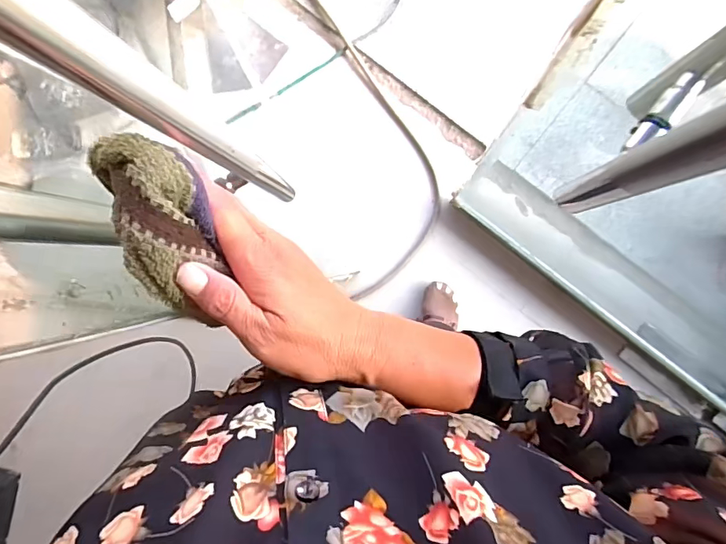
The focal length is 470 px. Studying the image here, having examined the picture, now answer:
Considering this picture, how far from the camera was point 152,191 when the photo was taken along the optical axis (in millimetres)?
235

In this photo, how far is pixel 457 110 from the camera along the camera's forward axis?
133.1 cm

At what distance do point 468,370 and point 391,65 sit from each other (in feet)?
4.088

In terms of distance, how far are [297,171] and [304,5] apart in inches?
18.92

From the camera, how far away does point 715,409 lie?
1.260 meters

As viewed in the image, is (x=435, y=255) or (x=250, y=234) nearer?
(x=250, y=234)

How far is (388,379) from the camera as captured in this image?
29.2cm

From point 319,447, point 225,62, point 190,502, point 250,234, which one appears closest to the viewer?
point 190,502

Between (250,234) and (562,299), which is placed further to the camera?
(562,299)

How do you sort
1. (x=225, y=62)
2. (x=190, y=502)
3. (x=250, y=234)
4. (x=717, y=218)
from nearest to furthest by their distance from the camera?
(x=190, y=502) → (x=250, y=234) → (x=717, y=218) → (x=225, y=62)

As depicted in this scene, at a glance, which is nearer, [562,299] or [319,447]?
[319,447]

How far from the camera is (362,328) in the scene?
29.2 cm

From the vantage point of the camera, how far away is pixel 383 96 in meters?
1.344

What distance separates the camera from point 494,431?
0.859 feet

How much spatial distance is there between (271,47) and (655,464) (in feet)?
4.716

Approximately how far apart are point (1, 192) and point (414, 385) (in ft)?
0.841

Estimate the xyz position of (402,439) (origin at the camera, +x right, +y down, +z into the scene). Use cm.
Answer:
(2.0, 8.6, 24.3)

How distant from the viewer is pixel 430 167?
1.339 metres

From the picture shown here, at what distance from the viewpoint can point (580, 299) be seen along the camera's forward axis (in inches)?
49.99

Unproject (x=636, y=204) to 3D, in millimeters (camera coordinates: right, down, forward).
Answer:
(739, -182, 1281)

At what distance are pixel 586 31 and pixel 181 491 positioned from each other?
38.5 centimetres

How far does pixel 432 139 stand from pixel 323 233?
42.0cm

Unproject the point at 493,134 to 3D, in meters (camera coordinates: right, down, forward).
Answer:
(0.362, -0.383, 1.316)
